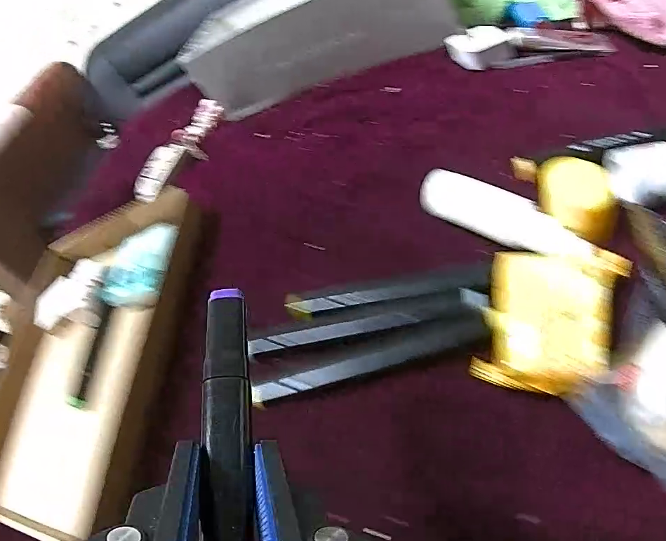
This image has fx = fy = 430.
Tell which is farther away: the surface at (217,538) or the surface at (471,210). the surface at (471,210)
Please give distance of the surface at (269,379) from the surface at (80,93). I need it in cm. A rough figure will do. around 180 cm
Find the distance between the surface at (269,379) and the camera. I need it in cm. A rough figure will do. around 23 cm
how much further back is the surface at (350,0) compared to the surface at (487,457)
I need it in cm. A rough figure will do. around 18 cm
